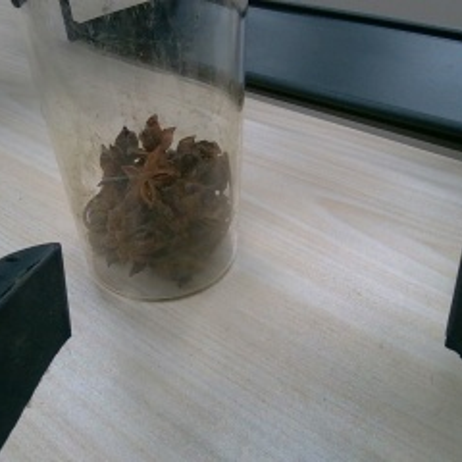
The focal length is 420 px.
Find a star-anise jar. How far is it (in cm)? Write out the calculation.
Position in the image: (145, 153)
Edges: (54, 150), (239, 150)
Size in pixels = 239 - 54 = 185 px
Physical size ≈ 5.9 cm
Distance from the camera = focal length * physical size / size in pixels = 420 * 5.9 / 185 = 13.4 cm
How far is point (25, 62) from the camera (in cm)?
35.6
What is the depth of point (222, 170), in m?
0.138
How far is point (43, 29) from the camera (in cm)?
10.4
